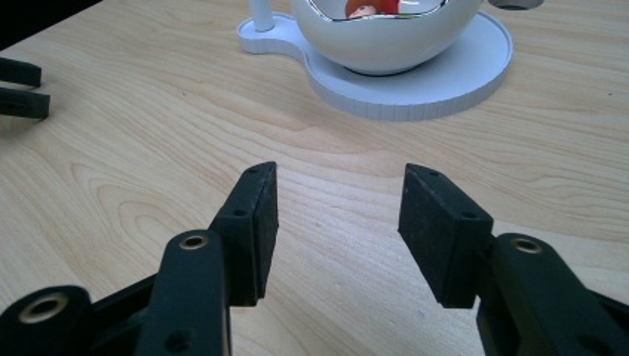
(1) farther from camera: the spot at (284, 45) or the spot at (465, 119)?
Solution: spot at (284, 45)
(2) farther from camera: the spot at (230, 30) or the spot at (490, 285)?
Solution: spot at (230, 30)
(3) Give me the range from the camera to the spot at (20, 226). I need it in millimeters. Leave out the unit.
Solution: 224
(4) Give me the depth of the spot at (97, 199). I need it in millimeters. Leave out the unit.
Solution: 230
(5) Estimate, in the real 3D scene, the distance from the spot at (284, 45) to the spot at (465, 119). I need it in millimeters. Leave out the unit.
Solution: 182
